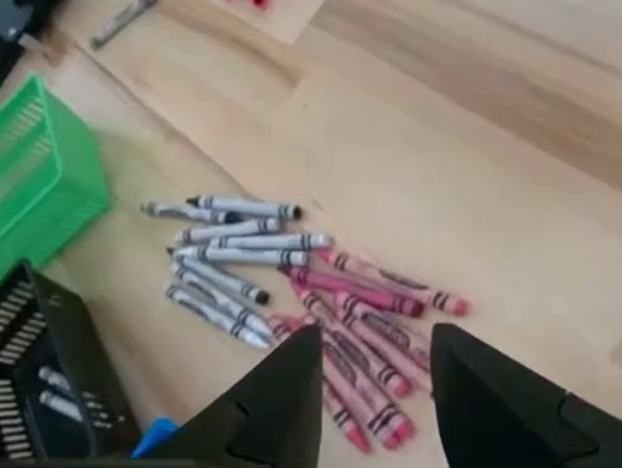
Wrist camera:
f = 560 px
The approach-axis offset between the TCP and the grey-white crayon @ (x=282, y=210) is 22.6 centimeters.
The lateral offset of the grey crayon @ (x=232, y=284) from the gripper fingertips is 6.9 centimeters left.
From the end effector fingertips to the red crayon @ (x=346, y=262) it is 19.8 centimeters.
The left-right offset of the grey-white crayon @ (x=282, y=210) with respect to the end effector is 3.9 centimeters left.
